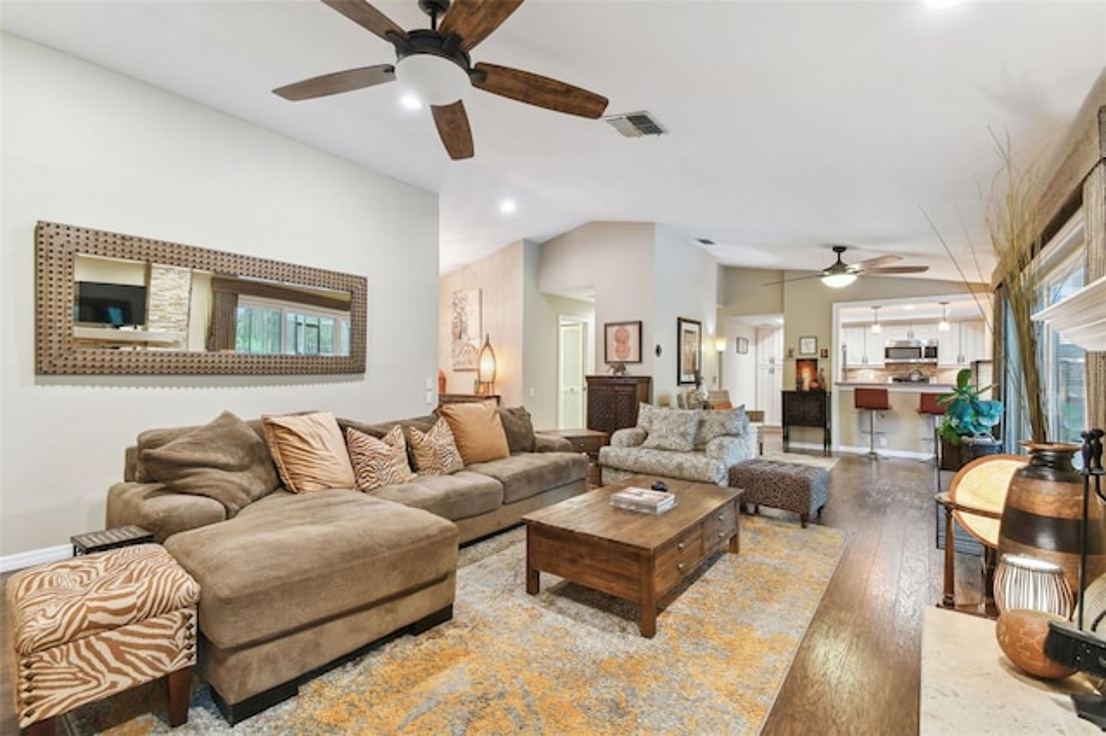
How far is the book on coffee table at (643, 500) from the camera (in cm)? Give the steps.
Opposite edges: (611, 496), (676, 504)
Real span: about 39.0 cm
Span in the image = sqrt((676 - 611)^2 + (504 - 496)^2) = 65 px
Focal length: about 500 px
Depth = focal length * real span / span in the image = 500 * 39.0 / 65 = 300.0 cm
